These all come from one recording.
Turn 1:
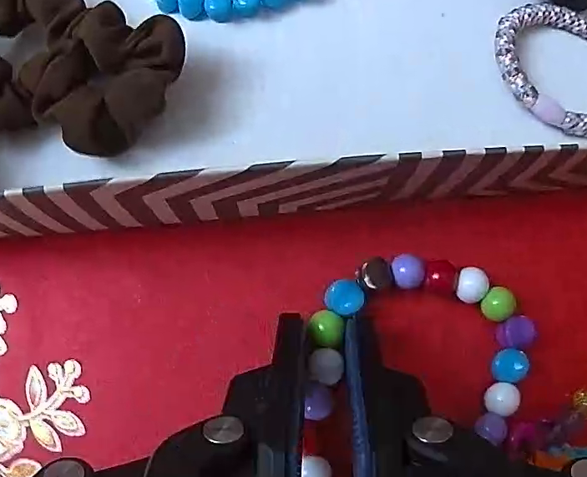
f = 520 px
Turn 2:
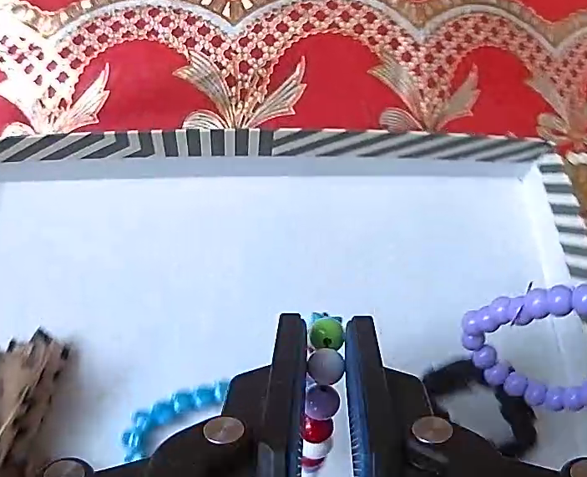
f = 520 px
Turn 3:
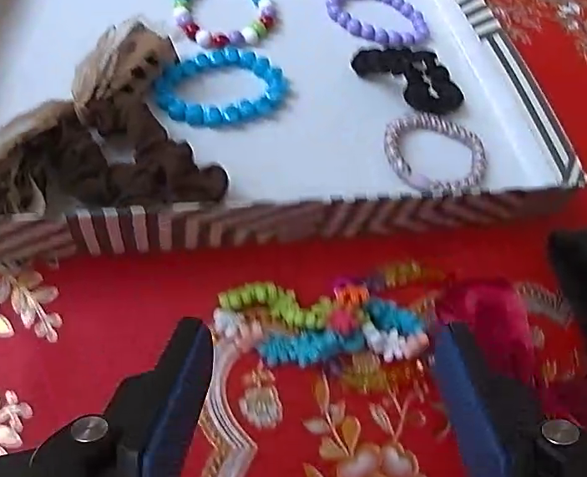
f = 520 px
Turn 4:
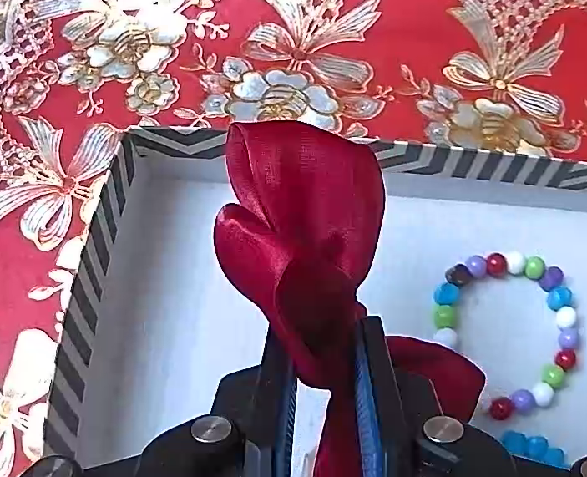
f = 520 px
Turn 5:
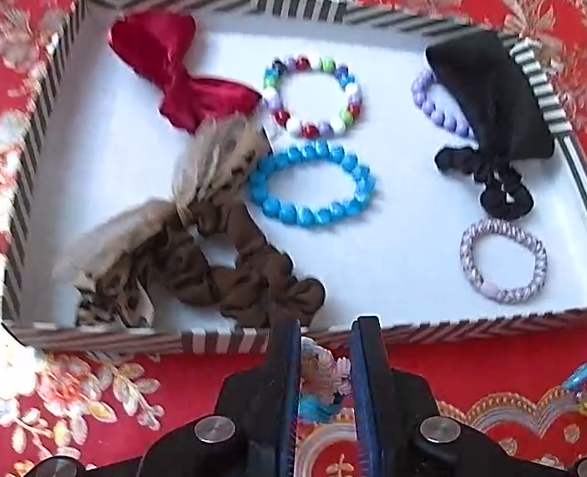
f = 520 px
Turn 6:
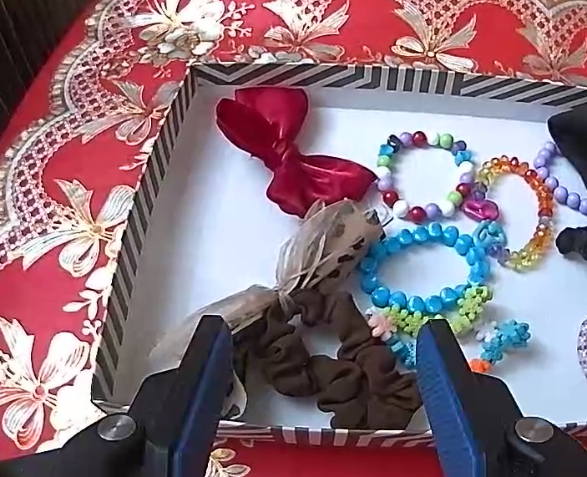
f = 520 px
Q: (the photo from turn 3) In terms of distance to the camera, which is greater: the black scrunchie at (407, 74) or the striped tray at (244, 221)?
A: the black scrunchie
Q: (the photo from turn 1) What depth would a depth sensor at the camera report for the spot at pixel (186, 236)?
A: About 14.0 centimetres.
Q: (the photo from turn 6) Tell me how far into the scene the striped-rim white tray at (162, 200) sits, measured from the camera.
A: I'd estimate 28.7 centimetres.
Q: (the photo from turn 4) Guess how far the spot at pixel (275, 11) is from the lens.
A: The spot at pixel (275, 11) sits about 25.6 centimetres away.
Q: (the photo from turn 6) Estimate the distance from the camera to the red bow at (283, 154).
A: Its depth is about 29.5 centimetres.
